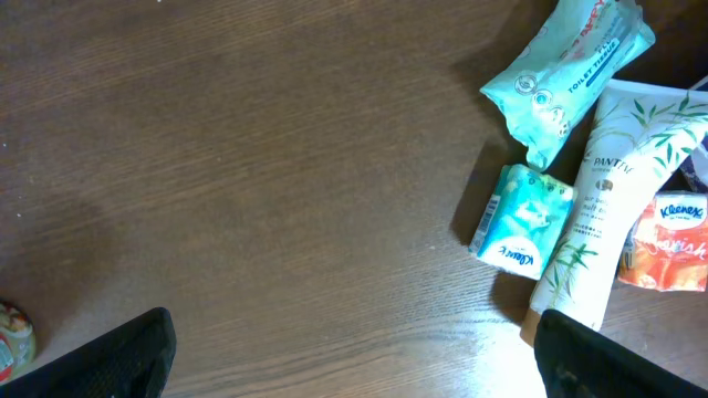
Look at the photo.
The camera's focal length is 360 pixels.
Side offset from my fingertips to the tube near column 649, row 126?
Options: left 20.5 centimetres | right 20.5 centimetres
right 20.5 centimetres
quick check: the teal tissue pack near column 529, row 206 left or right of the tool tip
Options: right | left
right
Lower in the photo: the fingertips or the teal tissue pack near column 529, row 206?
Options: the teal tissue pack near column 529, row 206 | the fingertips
the fingertips
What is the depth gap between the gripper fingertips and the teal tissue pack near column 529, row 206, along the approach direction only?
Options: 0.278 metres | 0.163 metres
0.163 metres
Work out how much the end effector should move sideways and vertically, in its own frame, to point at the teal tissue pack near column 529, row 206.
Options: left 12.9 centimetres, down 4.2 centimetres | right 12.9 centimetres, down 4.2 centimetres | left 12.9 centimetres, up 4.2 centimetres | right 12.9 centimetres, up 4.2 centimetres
right 12.9 centimetres, down 4.2 centimetres
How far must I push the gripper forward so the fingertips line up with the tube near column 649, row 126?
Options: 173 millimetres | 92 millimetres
173 millimetres
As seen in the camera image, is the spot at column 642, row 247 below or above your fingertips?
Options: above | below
above
